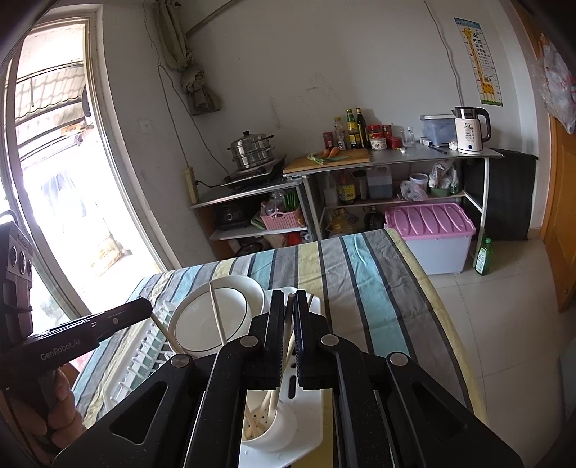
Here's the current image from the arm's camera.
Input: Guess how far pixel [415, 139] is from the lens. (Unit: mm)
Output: 1128 millimeters
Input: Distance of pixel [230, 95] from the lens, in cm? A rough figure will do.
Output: 130 centimeters
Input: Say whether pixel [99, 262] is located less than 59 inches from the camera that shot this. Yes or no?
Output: no
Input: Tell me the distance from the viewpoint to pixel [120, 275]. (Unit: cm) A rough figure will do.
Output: 246 centimeters
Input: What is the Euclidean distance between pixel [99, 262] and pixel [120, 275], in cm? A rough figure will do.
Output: 73 centimeters
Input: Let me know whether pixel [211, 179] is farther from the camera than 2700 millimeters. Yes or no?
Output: no
